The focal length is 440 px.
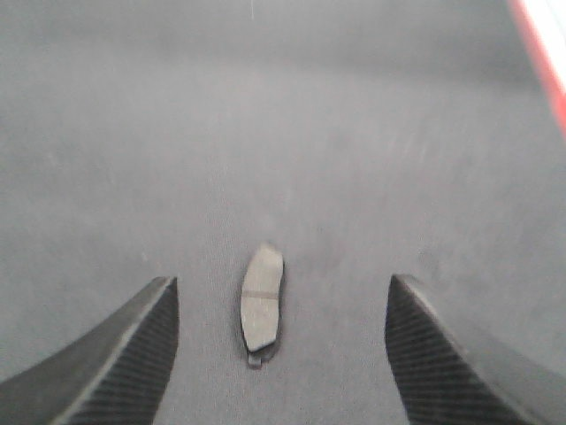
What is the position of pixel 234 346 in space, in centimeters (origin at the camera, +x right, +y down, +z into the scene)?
(-3.9, 12.2, 36.3)

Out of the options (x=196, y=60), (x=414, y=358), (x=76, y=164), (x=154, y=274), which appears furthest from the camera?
(x=196, y=60)

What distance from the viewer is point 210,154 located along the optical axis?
51.5cm

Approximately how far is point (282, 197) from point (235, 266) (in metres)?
0.10

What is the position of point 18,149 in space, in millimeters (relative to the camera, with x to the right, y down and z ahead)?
(-302, -56, 507)

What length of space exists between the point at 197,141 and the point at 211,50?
0.21 m

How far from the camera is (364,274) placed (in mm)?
413

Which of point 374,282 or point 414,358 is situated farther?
point 374,282

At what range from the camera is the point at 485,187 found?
1.625 feet

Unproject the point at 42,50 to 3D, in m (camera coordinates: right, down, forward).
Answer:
(-0.351, -0.217, 0.648)

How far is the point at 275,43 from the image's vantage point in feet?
2.25

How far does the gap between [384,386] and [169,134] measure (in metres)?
0.37

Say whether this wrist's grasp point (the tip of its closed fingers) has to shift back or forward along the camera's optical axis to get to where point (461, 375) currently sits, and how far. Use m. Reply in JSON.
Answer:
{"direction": "back", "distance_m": 0.042}

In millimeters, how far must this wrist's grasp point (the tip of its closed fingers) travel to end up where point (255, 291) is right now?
272

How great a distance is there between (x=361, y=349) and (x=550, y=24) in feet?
2.27

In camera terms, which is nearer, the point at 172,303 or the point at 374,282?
the point at 172,303

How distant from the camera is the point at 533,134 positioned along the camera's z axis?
562 mm

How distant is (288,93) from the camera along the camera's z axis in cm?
60.3

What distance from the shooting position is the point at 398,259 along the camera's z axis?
1.396ft

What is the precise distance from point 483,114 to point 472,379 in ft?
1.90

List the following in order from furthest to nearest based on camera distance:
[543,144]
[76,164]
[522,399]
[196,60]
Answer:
[196,60], [543,144], [76,164], [522,399]

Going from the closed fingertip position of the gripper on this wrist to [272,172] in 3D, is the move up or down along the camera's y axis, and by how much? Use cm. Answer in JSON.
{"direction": "up", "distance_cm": 6.0}

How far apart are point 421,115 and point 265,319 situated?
35.8 centimetres

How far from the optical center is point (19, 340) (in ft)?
1.18

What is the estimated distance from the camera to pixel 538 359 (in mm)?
365

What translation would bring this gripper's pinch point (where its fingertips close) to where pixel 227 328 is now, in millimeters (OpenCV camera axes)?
(-46, 80, 253)

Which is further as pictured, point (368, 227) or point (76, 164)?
point (76, 164)
